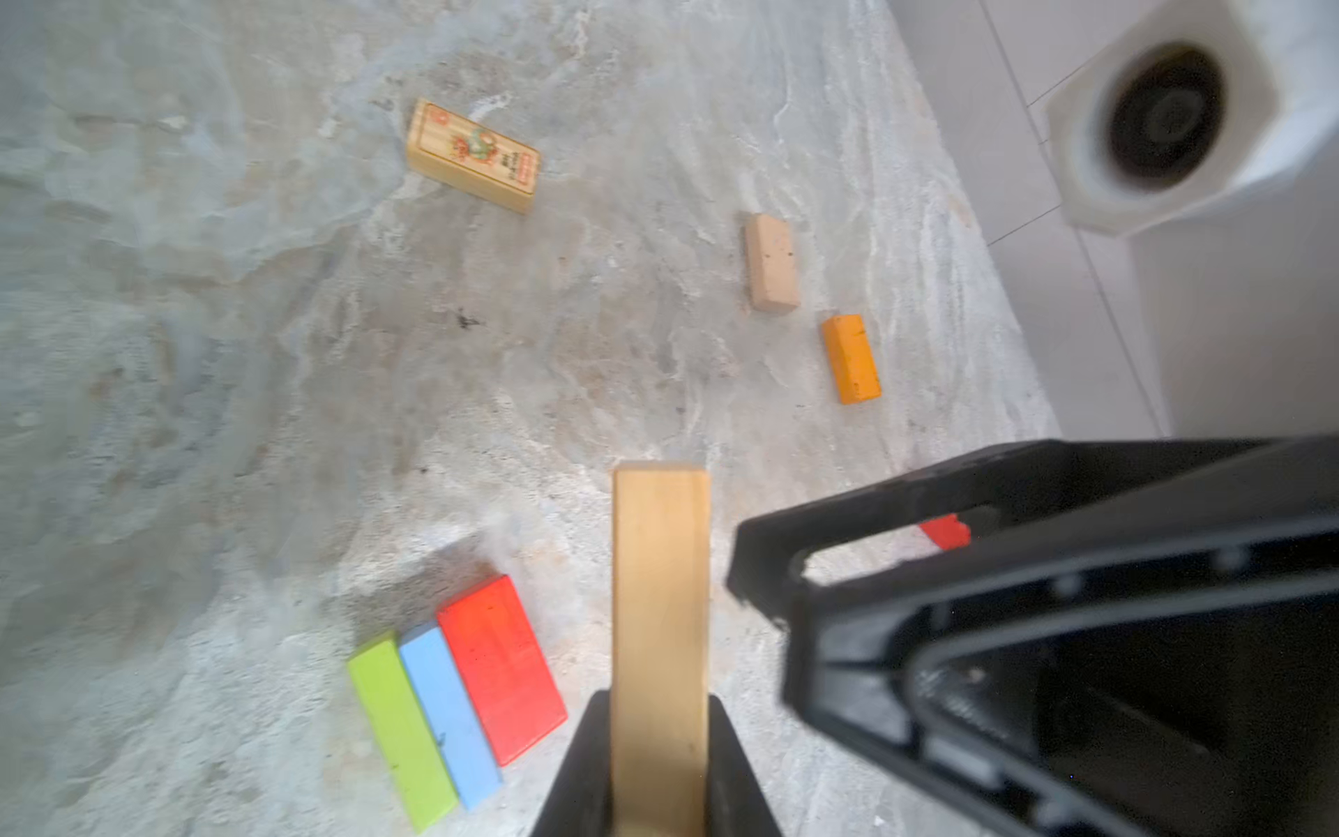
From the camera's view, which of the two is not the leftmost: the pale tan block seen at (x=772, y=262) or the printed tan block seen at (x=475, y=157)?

the pale tan block

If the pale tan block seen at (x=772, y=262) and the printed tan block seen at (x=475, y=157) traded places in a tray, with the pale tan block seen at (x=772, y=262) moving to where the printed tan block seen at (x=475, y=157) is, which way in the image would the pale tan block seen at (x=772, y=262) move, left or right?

left

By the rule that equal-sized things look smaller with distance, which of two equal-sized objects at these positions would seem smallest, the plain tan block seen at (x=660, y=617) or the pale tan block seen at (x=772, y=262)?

the pale tan block

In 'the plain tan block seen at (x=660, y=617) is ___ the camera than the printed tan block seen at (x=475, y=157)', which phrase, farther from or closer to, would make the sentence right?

closer to

